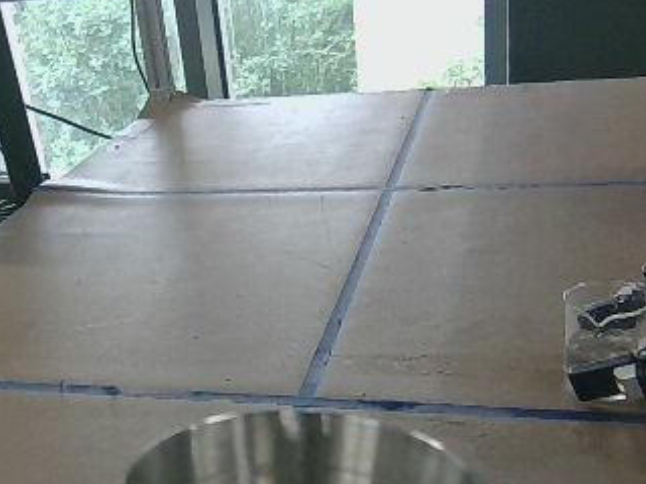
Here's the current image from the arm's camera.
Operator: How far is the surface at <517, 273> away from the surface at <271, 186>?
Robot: 33.7 cm
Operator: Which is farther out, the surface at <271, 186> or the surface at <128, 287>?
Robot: the surface at <271, 186>
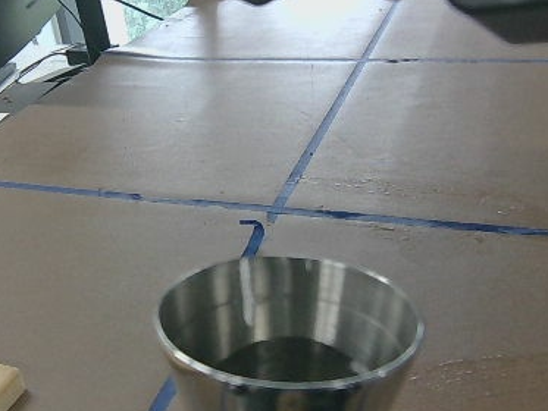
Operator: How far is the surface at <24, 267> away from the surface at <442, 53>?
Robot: 61.7 cm
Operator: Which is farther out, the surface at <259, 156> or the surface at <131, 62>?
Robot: the surface at <131, 62>
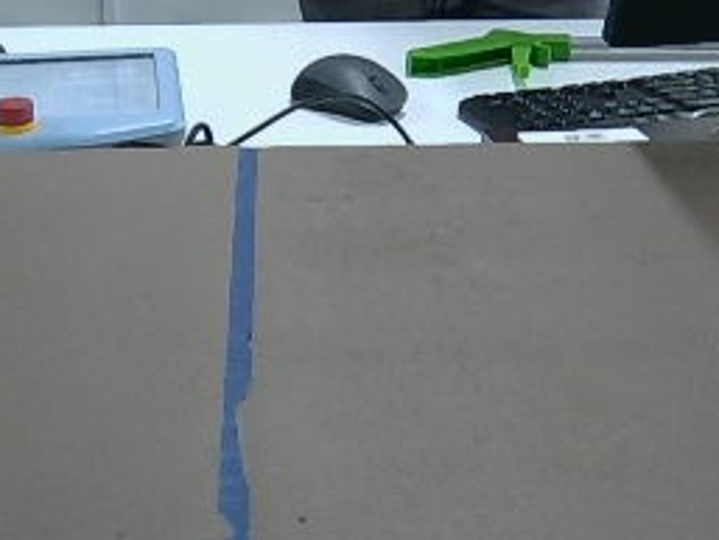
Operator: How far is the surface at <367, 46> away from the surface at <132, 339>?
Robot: 82.3 cm
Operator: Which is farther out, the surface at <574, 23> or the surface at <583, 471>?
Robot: the surface at <574, 23>
